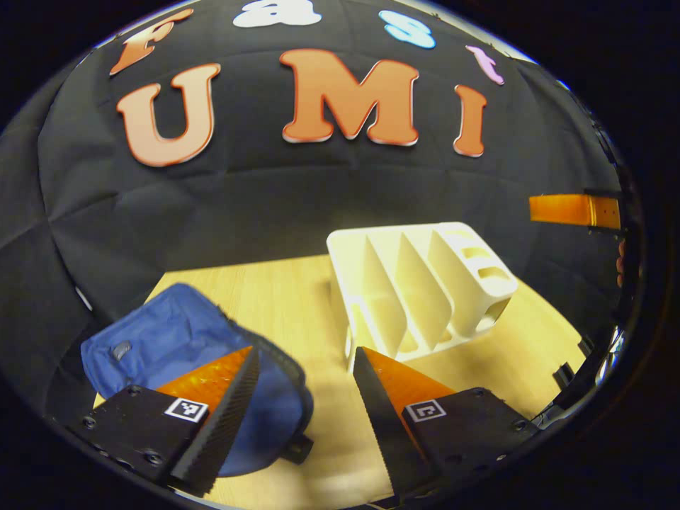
The camera's distance to the spot at pixel (x=243, y=157) is greater than its distance to the spot at pixel (x=192, y=338) by 17.4 cm.
The actual distance between the spot at pixel (x=478, y=166) and the spot at pixel (x=326, y=114) is close to 59.2 cm.
The estimated depth of the spot at pixel (x=478, y=166) from the camera is 67.5 cm.
